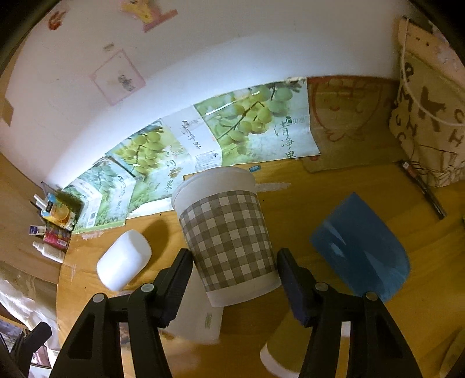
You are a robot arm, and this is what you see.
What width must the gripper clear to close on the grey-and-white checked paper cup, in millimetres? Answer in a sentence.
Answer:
My estimate is 54mm.
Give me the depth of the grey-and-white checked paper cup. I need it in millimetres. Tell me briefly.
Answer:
105mm or so.
